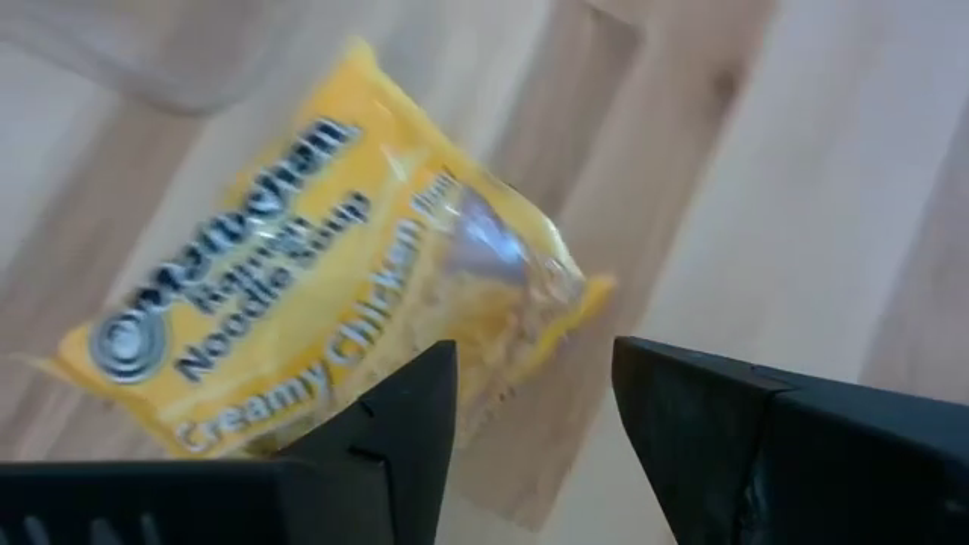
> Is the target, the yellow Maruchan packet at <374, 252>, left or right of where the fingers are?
Left.
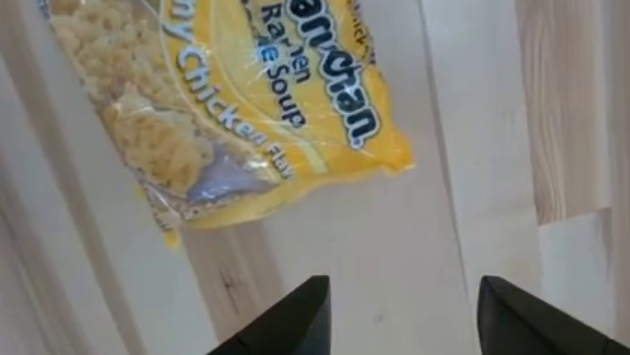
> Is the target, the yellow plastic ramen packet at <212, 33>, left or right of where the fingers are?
Left.
